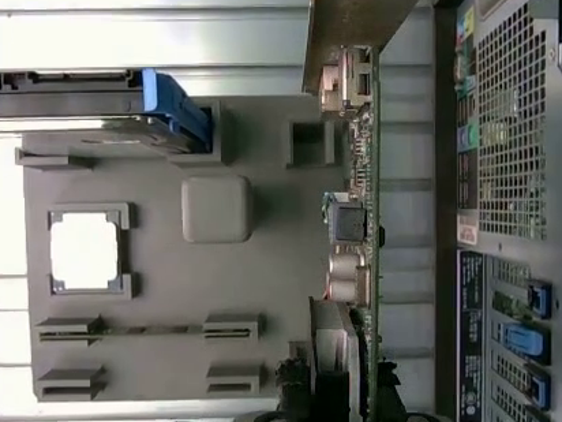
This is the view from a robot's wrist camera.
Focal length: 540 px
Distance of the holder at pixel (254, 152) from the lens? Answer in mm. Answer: 371
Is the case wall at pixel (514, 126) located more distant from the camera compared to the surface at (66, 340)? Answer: No
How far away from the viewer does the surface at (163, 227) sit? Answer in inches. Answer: 14.7
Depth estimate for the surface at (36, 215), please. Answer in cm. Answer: 37.4
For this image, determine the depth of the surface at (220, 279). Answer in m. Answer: 0.373
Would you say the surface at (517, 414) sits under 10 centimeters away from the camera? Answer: No
